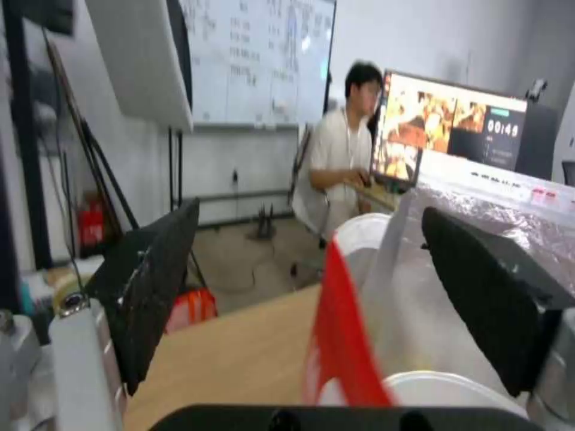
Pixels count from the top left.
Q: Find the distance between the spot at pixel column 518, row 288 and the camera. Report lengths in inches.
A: approximately 3.2 in
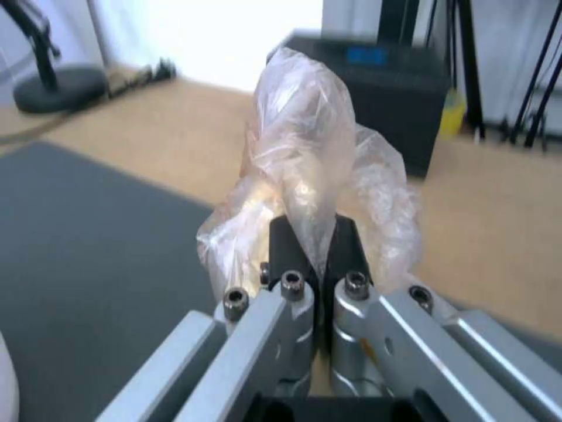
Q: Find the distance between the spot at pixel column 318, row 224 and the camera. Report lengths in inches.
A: approximately 4.4 in
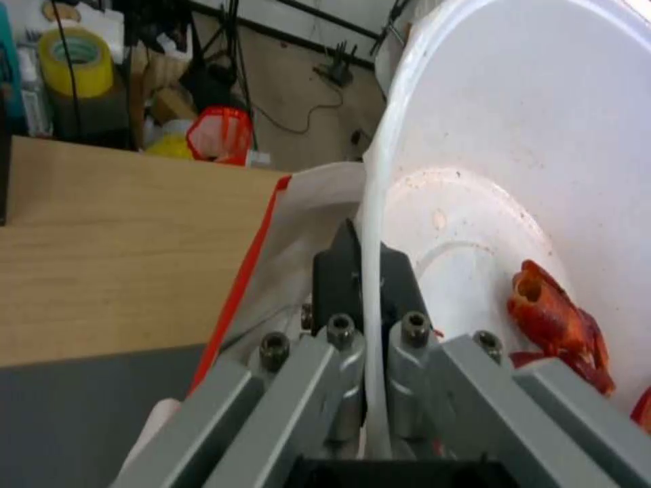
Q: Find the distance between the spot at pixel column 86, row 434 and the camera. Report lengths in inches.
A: approximately 12.3 in
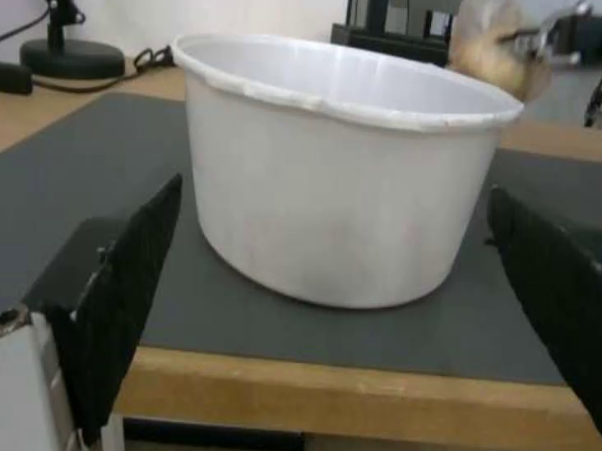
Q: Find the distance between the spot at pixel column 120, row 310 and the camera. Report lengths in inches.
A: approximately 3.7 in
